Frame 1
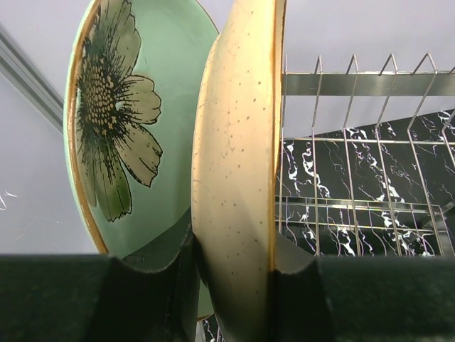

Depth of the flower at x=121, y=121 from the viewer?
Approx. 5.0 inches.
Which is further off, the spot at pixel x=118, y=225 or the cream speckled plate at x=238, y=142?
The spot at pixel x=118, y=225.
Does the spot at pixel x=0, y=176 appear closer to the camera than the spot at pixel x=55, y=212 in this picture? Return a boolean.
True
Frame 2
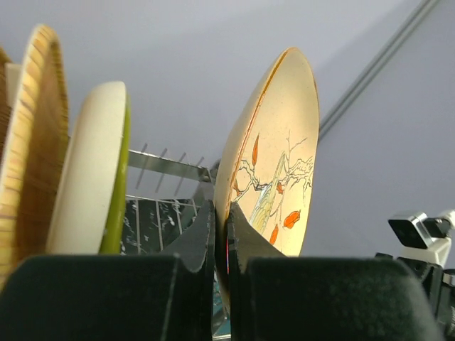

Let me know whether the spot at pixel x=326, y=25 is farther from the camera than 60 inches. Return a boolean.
False
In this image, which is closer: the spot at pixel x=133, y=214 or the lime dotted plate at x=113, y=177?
The lime dotted plate at x=113, y=177.
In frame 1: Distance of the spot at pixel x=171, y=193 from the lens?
Approx. 6.3 inches.
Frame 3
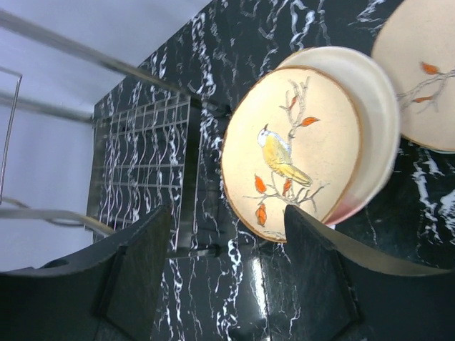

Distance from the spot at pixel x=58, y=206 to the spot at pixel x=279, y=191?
Approx. 31.1 inches.
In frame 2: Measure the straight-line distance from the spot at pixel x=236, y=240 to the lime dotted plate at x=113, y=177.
Approx. 4.4 inches.
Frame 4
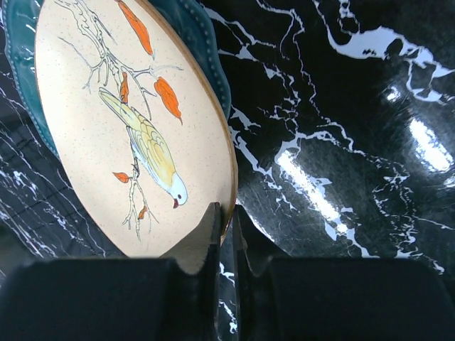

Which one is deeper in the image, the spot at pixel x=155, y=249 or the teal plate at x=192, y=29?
The spot at pixel x=155, y=249.
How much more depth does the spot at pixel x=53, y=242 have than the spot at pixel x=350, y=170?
Approx. 9.0 inches.
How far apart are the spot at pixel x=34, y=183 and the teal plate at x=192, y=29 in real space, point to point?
Approx. 13.2 inches.
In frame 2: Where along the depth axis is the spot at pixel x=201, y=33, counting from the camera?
Approx. 20.7 inches.
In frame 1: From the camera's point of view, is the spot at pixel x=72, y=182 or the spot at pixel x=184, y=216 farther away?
The spot at pixel x=184, y=216.
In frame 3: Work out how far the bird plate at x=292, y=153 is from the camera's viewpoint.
Approx. 12.8 inches.
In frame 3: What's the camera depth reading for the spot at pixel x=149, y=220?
Approx. 4.6 inches.
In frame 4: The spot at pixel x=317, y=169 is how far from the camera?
Approx. 7.4 inches.
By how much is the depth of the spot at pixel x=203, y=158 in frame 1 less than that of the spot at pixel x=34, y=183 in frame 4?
10.5 inches.
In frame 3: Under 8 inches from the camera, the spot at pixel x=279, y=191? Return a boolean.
False
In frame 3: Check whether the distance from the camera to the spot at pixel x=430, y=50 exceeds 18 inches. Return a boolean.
False
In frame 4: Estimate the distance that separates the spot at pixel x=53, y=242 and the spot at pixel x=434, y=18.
Approx. 19.2 inches.
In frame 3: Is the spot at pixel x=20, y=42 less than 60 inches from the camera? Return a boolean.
True
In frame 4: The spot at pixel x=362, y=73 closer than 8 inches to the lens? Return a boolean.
True
